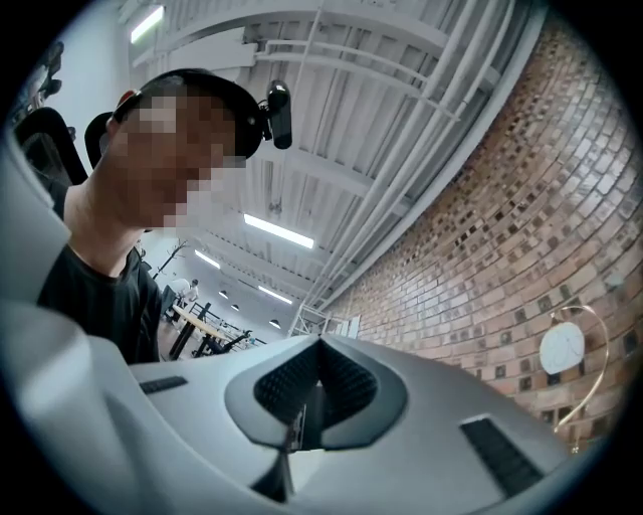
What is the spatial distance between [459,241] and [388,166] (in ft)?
3.05

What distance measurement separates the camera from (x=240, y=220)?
3.33 meters

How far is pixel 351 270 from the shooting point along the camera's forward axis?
302.8 centimetres

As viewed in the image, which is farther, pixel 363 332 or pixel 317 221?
pixel 317 221

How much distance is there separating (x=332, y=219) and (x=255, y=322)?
13.477ft

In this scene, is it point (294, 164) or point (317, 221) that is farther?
point (317, 221)

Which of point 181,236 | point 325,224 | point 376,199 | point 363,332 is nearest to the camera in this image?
point 363,332

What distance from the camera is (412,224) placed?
4.621 feet

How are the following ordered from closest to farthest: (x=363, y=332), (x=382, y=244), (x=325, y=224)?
(x=363, y=332), (x=382, y=244), (x=325, y=224)

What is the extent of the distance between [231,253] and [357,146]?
14.172ft

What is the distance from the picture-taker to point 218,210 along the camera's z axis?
10.870 feet

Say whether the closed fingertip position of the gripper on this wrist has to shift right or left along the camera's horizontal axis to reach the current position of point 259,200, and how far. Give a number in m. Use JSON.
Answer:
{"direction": "left", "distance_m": 1.159}

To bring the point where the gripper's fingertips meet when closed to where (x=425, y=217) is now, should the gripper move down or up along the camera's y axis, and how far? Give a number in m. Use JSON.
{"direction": "up", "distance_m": 0.395}

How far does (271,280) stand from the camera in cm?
474.5

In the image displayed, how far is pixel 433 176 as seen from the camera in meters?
1.46

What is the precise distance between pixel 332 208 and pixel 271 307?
3.95 metres

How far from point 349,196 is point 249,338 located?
4.11 m

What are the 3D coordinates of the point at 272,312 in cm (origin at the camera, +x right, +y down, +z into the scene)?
(-159.4, 190.7, 473.5)

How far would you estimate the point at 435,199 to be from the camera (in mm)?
1135

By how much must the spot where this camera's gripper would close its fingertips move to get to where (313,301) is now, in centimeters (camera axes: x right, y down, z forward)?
(-19.0, 127.4, 412.0)

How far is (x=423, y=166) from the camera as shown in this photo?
109.5cm

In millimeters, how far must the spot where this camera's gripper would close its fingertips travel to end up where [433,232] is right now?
1308

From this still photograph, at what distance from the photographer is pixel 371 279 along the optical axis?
1.91 m

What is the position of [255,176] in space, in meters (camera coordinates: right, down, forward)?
(-1.112, -1.337, 2.310)

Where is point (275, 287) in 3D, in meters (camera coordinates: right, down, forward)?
(-1.492, 1.071, 4.856)

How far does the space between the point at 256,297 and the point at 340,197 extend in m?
4.34

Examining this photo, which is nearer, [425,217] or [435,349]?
[435,349]
